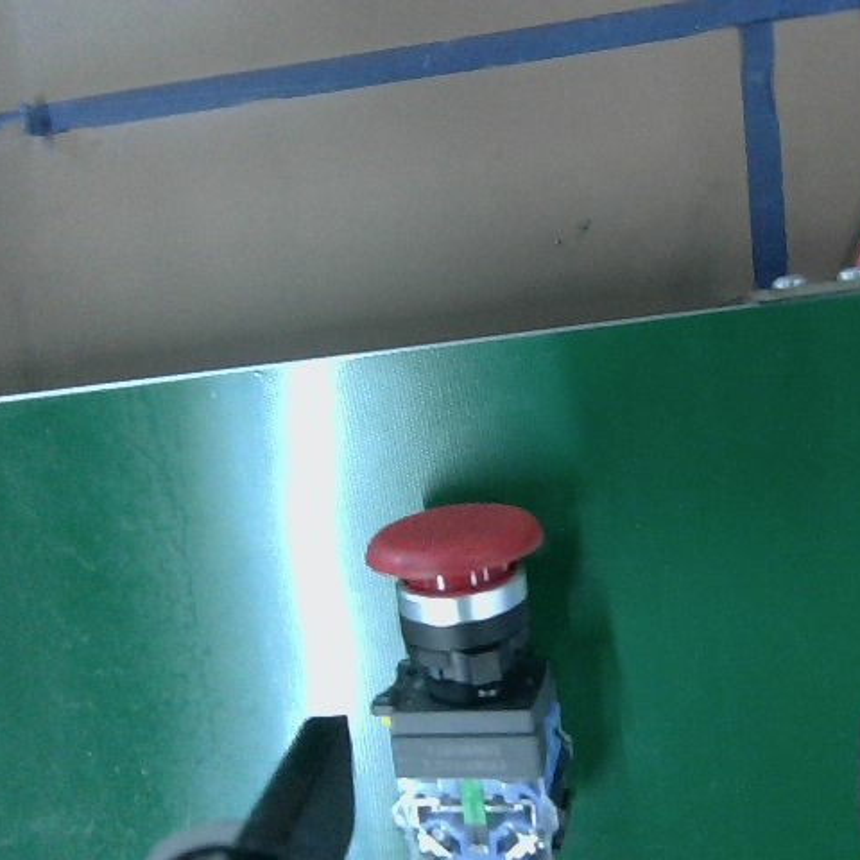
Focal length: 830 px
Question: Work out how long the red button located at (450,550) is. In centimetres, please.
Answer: 3.7 centimetres

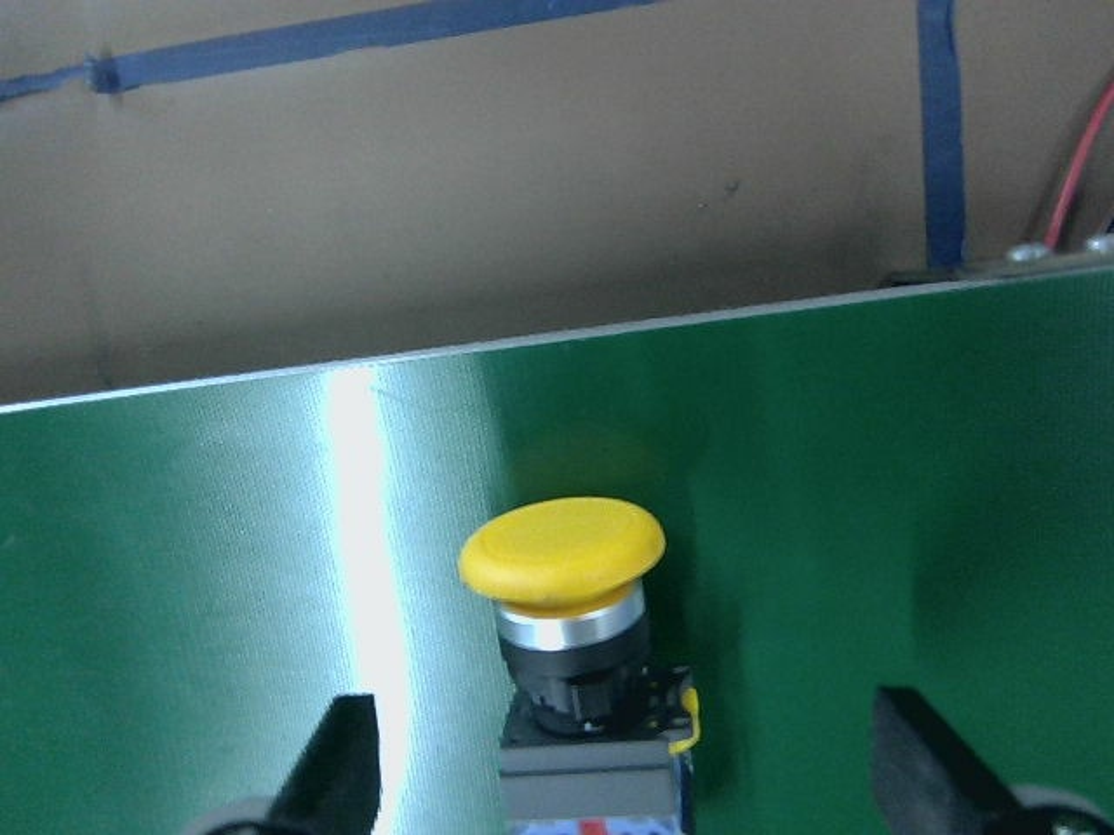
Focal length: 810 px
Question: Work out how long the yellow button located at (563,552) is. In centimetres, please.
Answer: 4.0 centimetres

